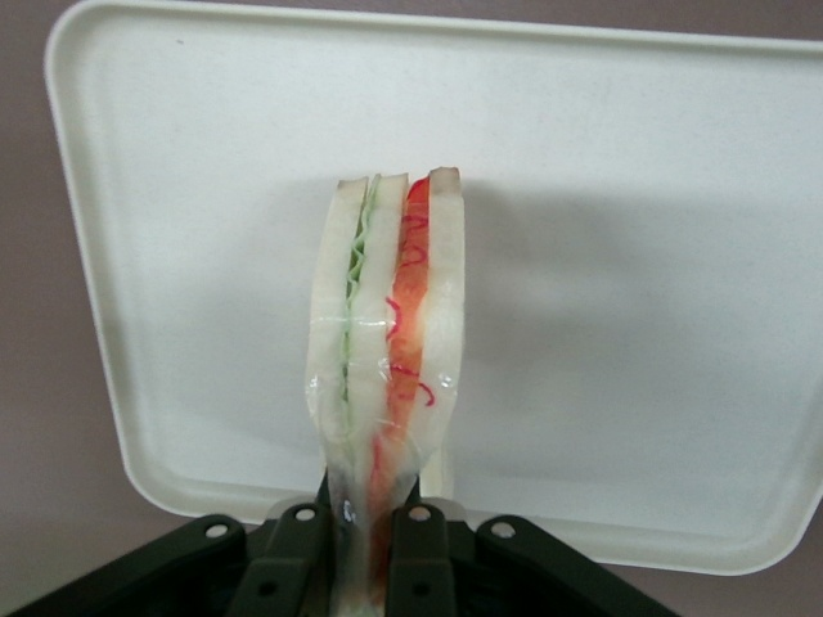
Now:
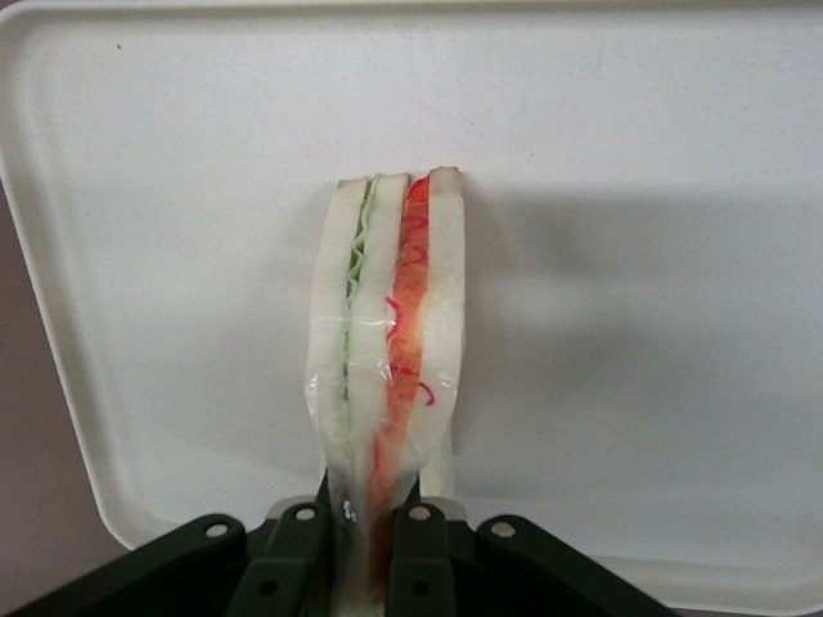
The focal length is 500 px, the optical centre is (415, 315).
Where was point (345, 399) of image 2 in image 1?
moved
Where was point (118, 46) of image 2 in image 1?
[180, 42]
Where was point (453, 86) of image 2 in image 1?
[480, 100]
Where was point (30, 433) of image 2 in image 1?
[62, 390]
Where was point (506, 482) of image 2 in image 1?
[499, 452]
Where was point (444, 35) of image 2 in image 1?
[475, 55]
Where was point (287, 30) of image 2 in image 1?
[336, 39]
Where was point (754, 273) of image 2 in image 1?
[726, 279]
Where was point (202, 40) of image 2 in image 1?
[258, 42]
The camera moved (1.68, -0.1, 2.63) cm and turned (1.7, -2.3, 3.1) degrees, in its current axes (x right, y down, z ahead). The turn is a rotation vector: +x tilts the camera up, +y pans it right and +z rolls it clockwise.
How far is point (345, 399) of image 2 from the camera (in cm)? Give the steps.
In image 1: it moved, so can't triangulate
Depth by eye ~ 13.1 cm
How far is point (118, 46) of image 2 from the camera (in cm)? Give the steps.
In image 1: (180, 42)
Lens distortion: small
With the camera's turn undone = (180, 42) rotated by (-1.7, 2.3, -3.1) degrees = (194, 78)
Shift in x = 194 - 118 = 76 px
Pixels from centre = 194 - 415 = -221 px
Depth = (focal length * move right - pixels from centre * move ahead) / shift = (500 * 1.68 - (-221) * 2.63) / 76 = (840 - (-581.23)) / 76 = 1421.23 / 76 = 18.7 cm
